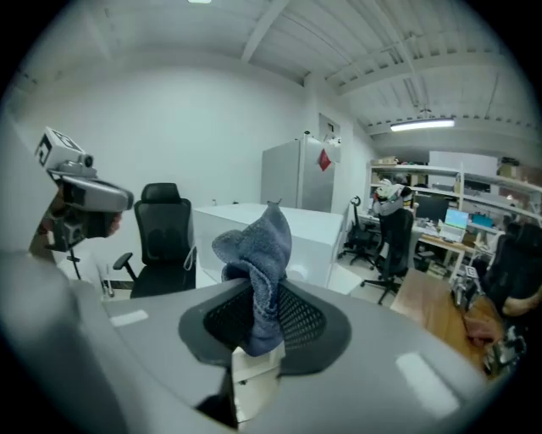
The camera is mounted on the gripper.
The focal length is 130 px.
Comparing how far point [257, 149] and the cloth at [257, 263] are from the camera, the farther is point [257, 149].
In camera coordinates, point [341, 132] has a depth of 1573 mm.
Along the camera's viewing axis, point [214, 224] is 340 mm out.
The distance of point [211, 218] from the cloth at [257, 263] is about 301 mm.
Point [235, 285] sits 84 mm from the camera.
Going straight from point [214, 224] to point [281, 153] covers 915 mm.
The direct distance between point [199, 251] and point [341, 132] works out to 2235 mm.
